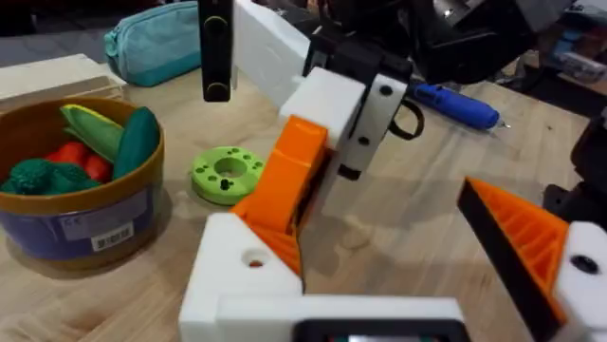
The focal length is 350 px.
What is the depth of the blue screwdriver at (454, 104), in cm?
63.5
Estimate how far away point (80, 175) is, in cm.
27.5
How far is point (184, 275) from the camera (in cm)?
30.8
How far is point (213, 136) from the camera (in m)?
0.479
